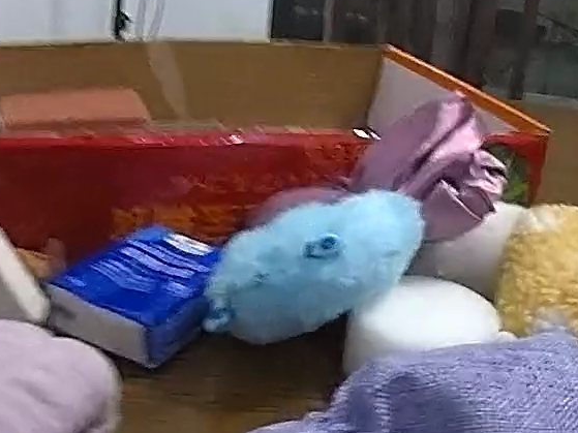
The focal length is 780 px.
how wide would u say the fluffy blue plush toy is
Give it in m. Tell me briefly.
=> About 0.043 m, judging by the image.
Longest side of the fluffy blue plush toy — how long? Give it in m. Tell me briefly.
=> 0.091 m or so.
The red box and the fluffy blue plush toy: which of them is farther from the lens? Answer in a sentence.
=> It's the red box.
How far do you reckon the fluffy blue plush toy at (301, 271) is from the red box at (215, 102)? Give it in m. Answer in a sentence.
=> They're about 0.336 m apart.
